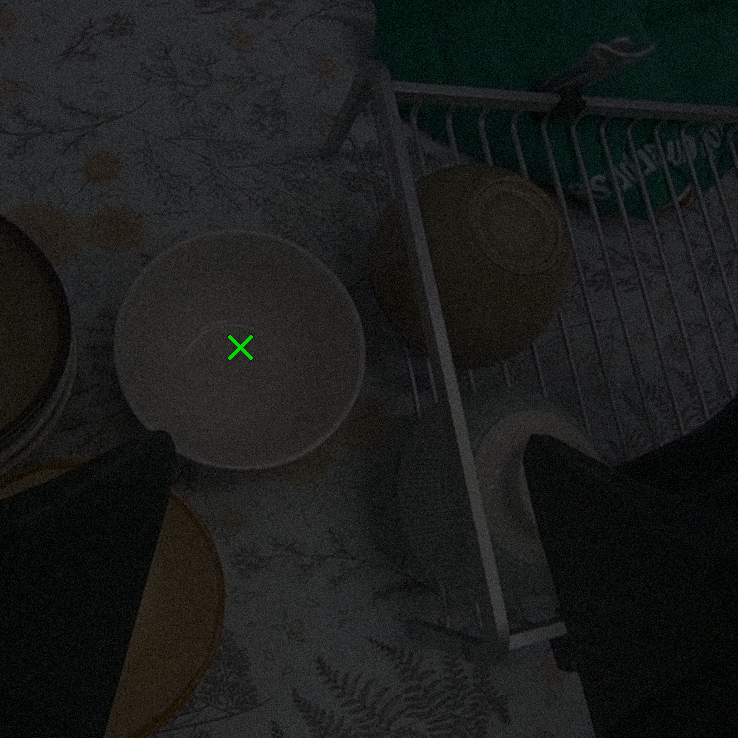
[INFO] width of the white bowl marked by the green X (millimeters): 114
